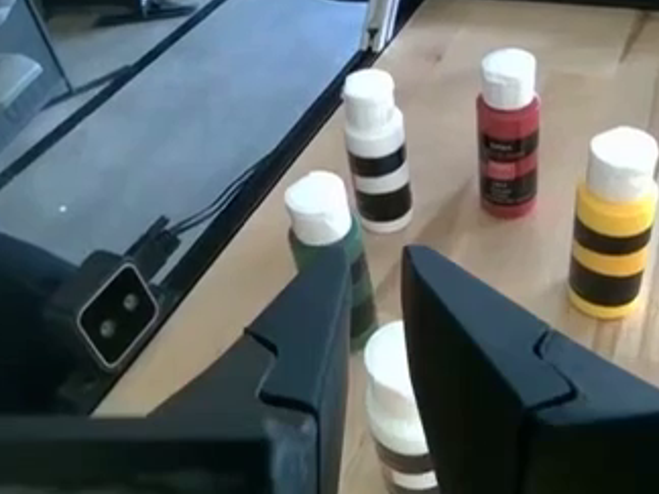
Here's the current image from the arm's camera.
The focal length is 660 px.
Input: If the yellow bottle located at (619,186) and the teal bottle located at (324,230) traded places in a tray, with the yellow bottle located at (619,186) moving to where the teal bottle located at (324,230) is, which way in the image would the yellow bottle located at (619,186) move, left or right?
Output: left
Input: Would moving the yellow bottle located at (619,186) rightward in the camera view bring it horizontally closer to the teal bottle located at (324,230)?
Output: no
